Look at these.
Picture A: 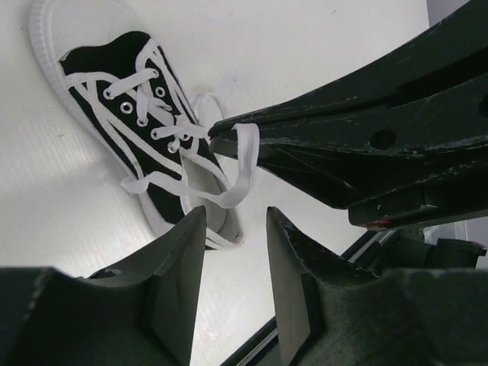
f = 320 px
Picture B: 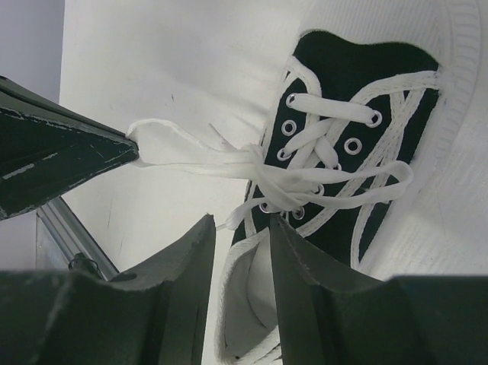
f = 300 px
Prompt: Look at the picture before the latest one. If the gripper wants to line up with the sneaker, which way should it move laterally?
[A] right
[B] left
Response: B

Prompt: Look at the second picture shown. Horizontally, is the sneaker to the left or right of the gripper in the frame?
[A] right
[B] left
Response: A

